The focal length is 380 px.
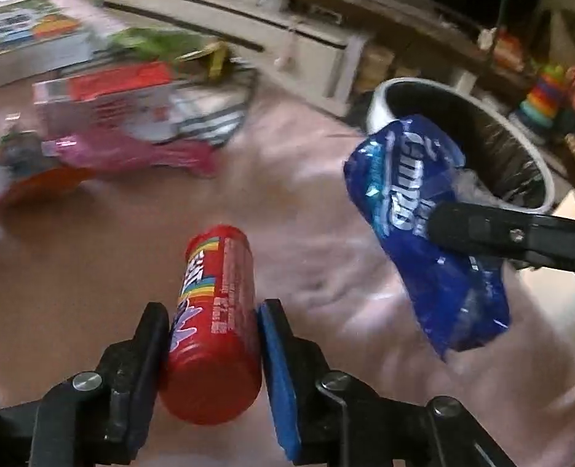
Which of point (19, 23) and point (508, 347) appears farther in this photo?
point (19, 23)

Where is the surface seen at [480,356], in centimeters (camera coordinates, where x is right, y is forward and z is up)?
(11.9, 19.9, -7.3)

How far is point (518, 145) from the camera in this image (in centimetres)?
36.5

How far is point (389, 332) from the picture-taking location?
0.625ft

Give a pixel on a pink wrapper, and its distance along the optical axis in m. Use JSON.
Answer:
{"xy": [129, 152], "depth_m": 0.197}

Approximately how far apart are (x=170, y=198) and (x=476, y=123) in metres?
0.367

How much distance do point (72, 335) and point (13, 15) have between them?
1.227 ft

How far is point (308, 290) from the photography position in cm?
19.8

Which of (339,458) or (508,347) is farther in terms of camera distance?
(508,347)

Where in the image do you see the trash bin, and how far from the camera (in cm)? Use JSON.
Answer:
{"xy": [528, 174], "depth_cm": 34.9}

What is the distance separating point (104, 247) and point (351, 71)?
1.073 m

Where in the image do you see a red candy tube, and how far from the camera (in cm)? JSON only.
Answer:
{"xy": [214, 321], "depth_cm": 10.0}

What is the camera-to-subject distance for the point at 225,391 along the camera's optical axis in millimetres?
94

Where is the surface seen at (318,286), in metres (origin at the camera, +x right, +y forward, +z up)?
(0.017, 0.201, -0.028)

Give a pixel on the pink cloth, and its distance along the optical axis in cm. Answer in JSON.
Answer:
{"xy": [42, 303], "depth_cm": 14.7}

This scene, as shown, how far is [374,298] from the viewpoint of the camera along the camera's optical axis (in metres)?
0.204

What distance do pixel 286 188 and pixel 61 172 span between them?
0.136 metres

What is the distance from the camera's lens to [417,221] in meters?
0.147

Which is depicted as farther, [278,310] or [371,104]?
[371,104]

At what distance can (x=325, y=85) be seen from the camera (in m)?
1.120

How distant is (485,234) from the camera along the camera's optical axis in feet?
0.423
